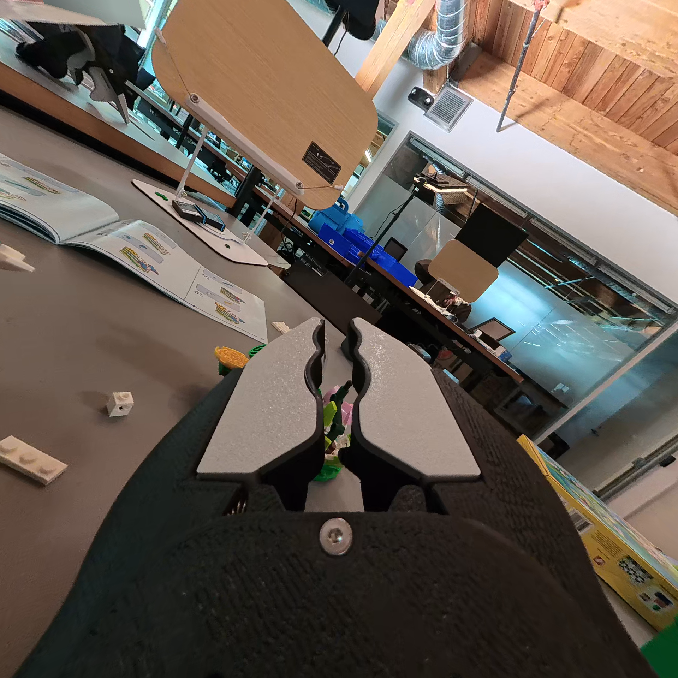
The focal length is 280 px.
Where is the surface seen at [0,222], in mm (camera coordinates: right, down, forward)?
(-251, -86, 211)

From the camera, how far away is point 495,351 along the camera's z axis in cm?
180.1

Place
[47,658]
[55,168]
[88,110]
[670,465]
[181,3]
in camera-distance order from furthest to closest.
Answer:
[670,465]
[88,110]
[181,3]
[55,168]
[47,658]

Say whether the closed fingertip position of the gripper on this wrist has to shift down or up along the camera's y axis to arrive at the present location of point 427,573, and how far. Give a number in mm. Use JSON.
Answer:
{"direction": "down", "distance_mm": 46}

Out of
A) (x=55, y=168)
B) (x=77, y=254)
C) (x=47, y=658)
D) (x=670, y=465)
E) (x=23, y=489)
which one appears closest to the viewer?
(x=47, y=658)

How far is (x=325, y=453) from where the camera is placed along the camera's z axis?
0.204 m

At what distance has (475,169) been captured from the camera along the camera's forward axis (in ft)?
11.424

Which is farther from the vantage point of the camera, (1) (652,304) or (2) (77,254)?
(1) (652,304)

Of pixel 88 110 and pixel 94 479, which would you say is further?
pixel 88 110

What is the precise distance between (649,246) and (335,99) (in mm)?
4184

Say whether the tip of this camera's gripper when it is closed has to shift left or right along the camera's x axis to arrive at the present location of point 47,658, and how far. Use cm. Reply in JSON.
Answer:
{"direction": "left", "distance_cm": 4.1}

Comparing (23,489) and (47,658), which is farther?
(23,489)

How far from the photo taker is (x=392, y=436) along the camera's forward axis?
2.85 inches

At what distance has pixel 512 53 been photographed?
307.7 centimetres

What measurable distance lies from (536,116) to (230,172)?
3430 mm

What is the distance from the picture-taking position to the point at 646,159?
9.547ft

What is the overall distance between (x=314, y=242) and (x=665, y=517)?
4.854m

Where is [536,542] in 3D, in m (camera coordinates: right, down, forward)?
(0.036, 0.038, 0.053)

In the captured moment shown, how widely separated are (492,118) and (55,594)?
4655 millimetres

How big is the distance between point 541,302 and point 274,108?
12.854ft

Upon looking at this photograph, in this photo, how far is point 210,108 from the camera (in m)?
0.439

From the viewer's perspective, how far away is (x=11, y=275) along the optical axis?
0.590 ft

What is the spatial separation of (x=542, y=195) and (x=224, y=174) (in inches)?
135.14

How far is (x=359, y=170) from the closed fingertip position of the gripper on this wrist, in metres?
4.671

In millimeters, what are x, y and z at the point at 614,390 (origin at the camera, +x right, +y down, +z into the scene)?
(3610, 674, 3731)

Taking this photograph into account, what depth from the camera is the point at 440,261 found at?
1.679 metres

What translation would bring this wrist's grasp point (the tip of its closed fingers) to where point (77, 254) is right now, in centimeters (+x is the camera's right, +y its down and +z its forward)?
(-21.7, -6.2, 9.2)
